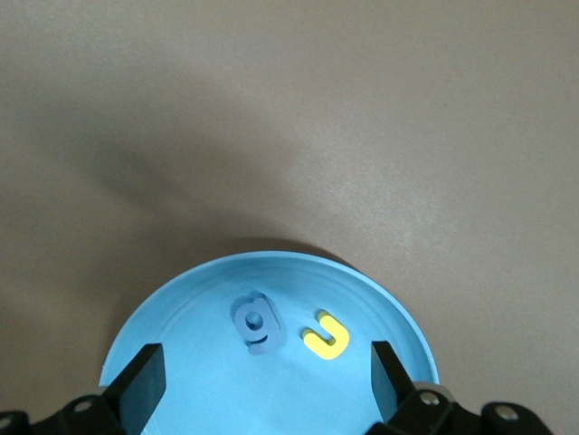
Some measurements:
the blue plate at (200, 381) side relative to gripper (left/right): Left.
